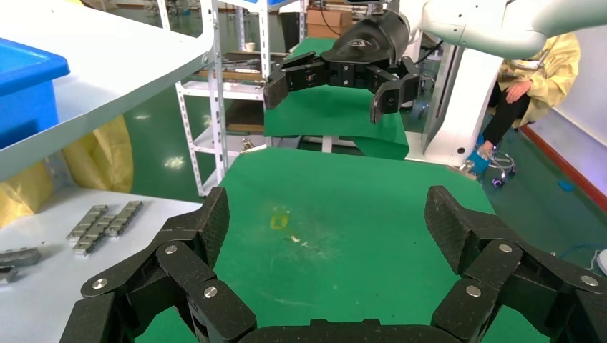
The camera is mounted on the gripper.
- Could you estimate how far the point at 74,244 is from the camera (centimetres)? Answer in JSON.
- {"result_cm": 61.7}
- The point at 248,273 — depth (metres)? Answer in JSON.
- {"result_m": 0.474}
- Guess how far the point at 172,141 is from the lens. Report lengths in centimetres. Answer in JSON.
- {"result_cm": 215.1}
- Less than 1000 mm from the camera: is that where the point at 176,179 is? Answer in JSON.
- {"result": false}
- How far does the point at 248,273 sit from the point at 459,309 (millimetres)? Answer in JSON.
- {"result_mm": 431}
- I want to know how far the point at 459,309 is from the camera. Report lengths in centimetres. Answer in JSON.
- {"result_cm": 7.8}
